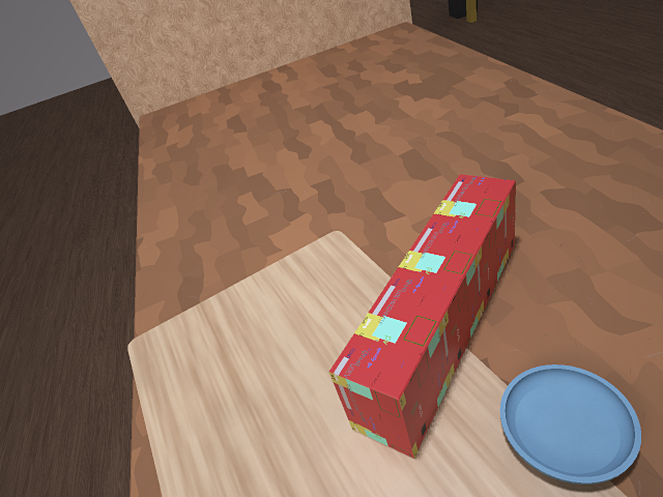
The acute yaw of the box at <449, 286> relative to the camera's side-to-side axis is 58 degrees.
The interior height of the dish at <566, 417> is 0.9 centimetres.
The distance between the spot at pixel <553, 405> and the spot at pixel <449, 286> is 9.4 centimetres.
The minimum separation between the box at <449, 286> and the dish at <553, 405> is 3.5 centimetres.
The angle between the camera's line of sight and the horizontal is 39 degrees.
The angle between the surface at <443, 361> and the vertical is 0 degrees.
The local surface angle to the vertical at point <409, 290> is 90 degrees.
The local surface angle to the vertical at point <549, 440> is 90 degrees.
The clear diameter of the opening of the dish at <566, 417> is 6.5 centimetres.
